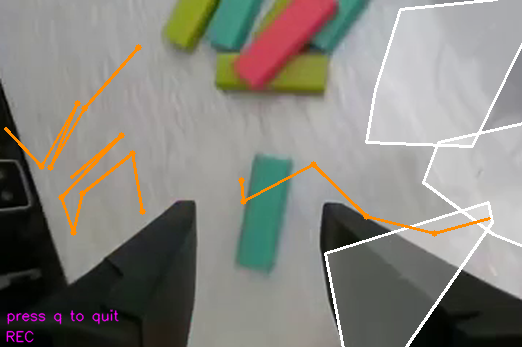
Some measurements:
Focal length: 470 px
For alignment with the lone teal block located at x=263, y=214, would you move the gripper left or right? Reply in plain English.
The lone teal block located at x=263, y=214? right.
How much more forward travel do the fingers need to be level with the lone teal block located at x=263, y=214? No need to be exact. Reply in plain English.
I'd say 19 centimeters.
